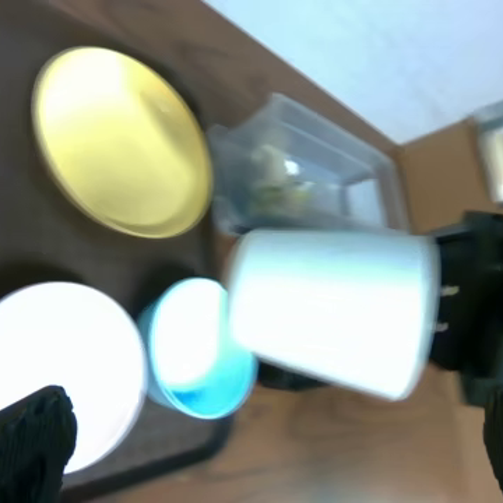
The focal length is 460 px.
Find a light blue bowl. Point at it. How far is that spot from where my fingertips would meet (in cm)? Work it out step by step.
Where the fingertips would meet: at (271, 413), depth ≈ 9.5 cm
Light blue bowl: at (211, 397), depth ≈ 41.4 cm
Forward = object depth - fingertip depth = 41.4 - 9.5 = 31.9 cm
Right of the fingertips ≈ -5.8 cm
Down from the fingertips ≈ 9.8 cm
Distance = √(forward² + right² + down²) = √(31.9² + (-5.8)² + 9.8²) = 33.9 cm
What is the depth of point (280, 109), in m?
0.507
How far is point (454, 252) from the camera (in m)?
0.218
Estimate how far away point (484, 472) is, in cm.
93.6
